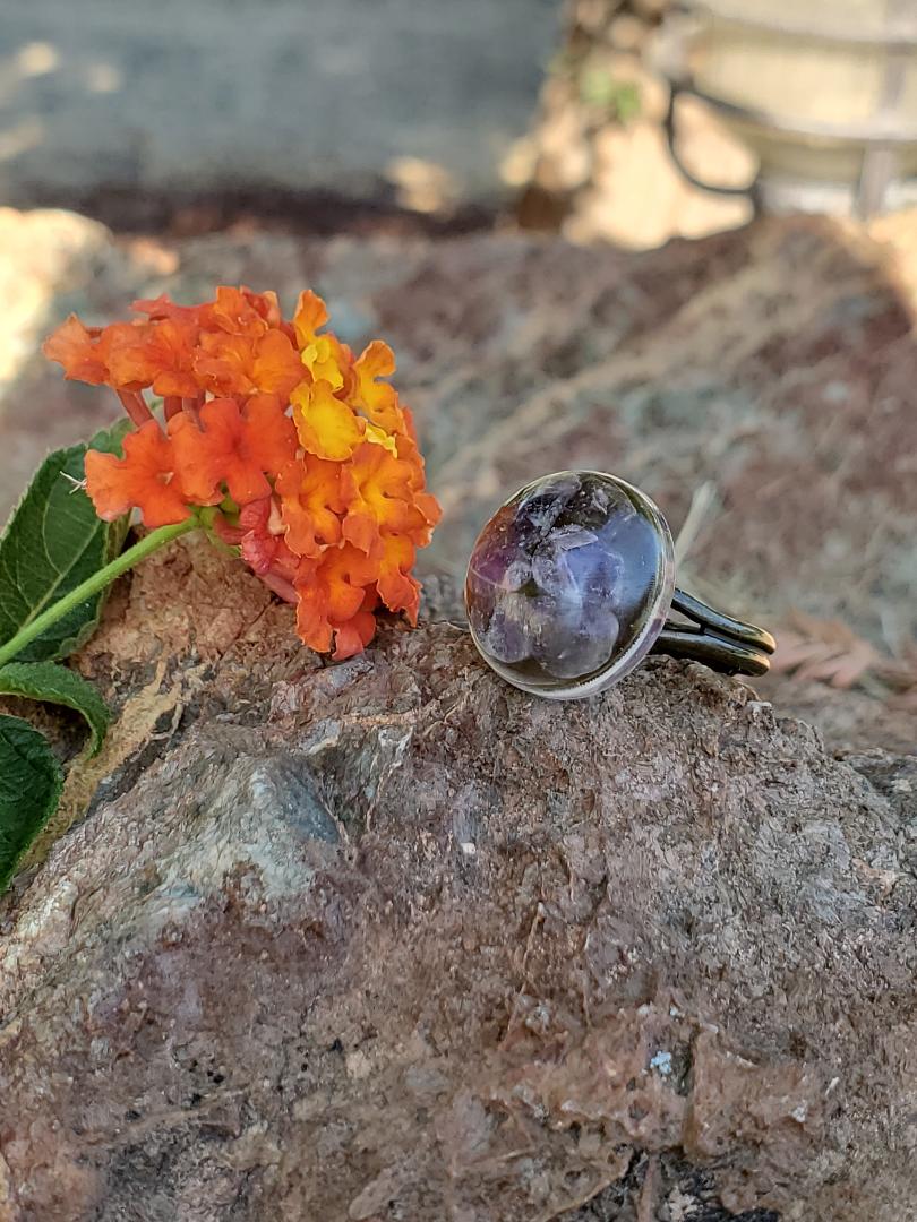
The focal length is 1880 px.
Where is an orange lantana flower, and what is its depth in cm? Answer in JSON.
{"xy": [268, 452], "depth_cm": 14.4}
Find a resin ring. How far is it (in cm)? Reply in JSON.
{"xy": [590, 591], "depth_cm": 14.7}
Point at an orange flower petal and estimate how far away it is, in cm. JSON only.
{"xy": [380, 499], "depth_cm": 14.8}
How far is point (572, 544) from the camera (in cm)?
14.7
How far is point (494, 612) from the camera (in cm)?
15.0
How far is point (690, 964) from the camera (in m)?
0.145
